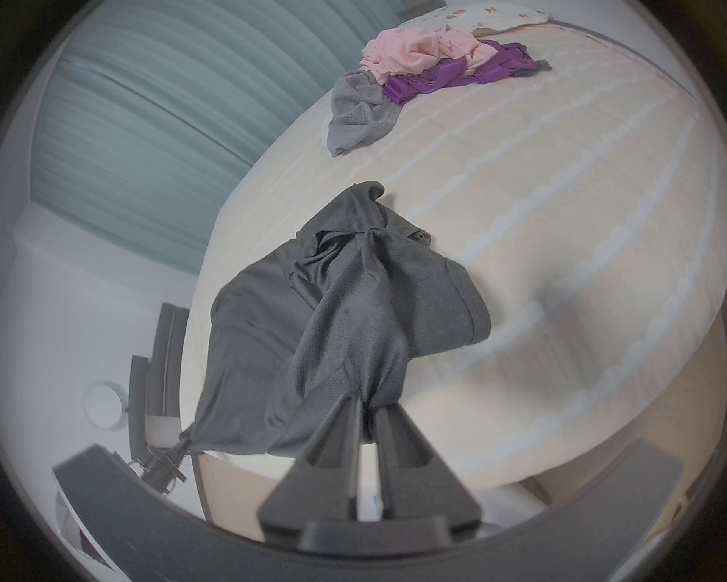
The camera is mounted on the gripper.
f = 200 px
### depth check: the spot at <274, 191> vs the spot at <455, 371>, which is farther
the spot at <274, 191>

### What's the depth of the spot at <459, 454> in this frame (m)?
0.115 m

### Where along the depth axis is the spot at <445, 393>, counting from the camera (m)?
0.137 m

